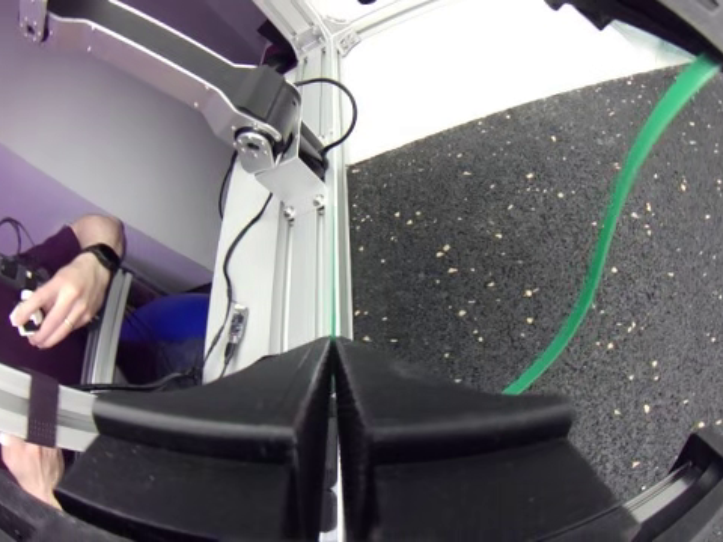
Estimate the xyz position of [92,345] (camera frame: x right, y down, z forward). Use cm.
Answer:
(-47.9, 14.3, 46.7)

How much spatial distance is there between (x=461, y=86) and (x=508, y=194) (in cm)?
18.6

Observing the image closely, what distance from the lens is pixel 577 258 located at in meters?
0.236

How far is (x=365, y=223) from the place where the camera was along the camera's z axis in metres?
0.352

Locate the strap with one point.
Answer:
(607, 241)

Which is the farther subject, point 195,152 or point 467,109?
point 195,152

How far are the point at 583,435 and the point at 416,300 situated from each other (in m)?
0.181

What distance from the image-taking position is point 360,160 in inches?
15.44

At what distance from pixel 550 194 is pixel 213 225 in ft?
5.283

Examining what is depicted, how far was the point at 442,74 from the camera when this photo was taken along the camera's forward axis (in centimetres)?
40.3

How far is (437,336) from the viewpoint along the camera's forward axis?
0.892 feet

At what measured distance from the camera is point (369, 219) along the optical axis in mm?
352

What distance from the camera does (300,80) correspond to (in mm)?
516

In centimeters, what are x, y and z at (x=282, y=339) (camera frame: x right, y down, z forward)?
(-7.5, 6.6, 31.8)

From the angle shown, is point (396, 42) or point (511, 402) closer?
point (511, 402)

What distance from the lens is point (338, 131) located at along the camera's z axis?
41.4 centimetres

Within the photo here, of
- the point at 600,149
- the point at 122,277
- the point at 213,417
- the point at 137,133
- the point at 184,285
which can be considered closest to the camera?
the point at 213,417

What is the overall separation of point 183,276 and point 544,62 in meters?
1.612
